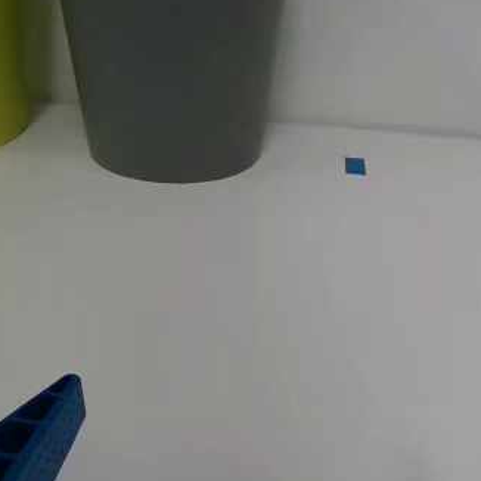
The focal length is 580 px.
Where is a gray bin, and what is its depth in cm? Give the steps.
Location: (173, 18)
Edge pixels: (62, 15), (280, 35)
Size in the image = √((280 − 62)² + (35 − 15)²) = 219 px
Real size ≈ 17.1 cm
Distance from the camera = focal length × real size / size in the image = 580 × 17.1 / 219 = 45.3 cm
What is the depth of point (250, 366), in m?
0.304
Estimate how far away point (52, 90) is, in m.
0.636
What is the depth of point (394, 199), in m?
0.487
